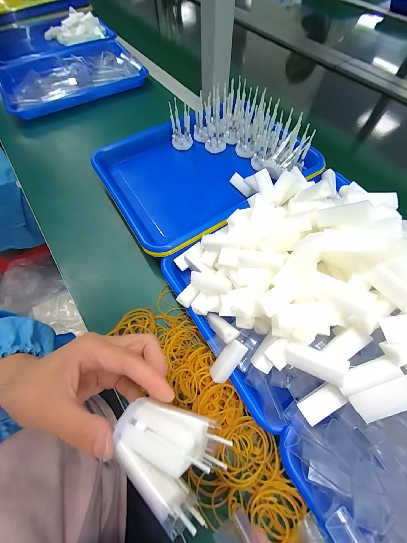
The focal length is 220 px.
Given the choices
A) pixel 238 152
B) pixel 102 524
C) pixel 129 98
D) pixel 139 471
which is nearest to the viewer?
pixel 139 471

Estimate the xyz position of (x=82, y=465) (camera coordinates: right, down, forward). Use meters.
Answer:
(-0.139, 0.223, 0.255)

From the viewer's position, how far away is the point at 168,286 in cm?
31.6

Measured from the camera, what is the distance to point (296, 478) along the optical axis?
0.194 metres

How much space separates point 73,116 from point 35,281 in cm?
72.0

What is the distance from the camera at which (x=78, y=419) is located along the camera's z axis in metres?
0.151

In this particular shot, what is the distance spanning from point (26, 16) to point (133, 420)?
1293mm

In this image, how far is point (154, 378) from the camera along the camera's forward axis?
0.157m

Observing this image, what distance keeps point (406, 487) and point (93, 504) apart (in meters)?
0.305

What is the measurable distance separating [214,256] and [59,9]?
1110 millimetres

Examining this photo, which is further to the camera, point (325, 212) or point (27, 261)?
point (27, 261)

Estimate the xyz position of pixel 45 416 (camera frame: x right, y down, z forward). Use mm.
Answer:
(-109, 101, 153)

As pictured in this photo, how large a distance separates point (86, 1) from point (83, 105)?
1.805 ft

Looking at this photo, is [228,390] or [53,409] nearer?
[53,409]

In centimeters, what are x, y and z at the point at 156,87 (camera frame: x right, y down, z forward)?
(-12.6, -49.1, 58.9)

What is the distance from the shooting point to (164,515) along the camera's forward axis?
0.124 m

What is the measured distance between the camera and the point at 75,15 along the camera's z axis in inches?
27.50

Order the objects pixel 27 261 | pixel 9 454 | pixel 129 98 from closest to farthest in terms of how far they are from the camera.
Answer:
pixel 9 454 < pixel 129 98 < pixel 27 261

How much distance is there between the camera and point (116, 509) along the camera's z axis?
0.296 metres

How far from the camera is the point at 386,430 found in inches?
7.83

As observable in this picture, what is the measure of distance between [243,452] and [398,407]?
0.146 metres

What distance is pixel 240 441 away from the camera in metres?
0.228

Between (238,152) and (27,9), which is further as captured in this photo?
(27,9)
